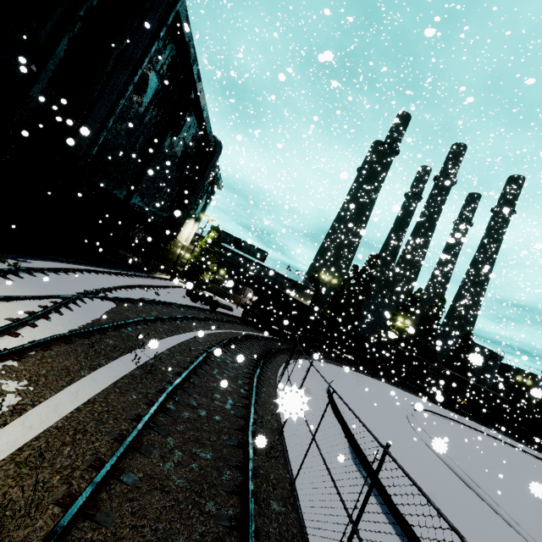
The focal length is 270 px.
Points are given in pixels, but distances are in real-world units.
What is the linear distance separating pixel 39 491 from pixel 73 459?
59 centimetres

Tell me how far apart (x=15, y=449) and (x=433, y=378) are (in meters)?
46.6

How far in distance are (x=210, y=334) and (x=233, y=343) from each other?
1.36m

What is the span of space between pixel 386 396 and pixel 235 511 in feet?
72.5

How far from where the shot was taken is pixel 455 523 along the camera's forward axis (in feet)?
22.5

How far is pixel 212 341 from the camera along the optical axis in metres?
13.3

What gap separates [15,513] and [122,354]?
17.9 feet

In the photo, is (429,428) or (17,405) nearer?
(17,405)

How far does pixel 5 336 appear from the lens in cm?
551

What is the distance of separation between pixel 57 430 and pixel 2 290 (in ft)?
19.0

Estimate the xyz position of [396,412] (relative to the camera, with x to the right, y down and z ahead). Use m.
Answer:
(8.33, 9.34, 17.95)

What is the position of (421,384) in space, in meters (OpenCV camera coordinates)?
(22.08, 16.61, 39.81)

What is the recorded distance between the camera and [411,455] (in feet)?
34.6

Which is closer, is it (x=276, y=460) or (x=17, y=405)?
(x=17, y=405)

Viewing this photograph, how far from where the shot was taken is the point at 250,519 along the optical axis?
148 inches

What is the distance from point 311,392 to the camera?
526 inches

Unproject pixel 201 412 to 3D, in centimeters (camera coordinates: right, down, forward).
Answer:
(-165, 334, 638)

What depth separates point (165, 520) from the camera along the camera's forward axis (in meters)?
3.45

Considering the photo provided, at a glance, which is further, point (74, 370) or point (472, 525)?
point (472, 525)

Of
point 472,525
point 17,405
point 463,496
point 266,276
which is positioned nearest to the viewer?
point 17,405

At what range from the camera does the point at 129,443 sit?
4102 millimetres

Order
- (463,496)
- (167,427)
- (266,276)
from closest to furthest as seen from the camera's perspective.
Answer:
(167,427)
(463,496)
(266,276)

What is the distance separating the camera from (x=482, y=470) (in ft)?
48.0
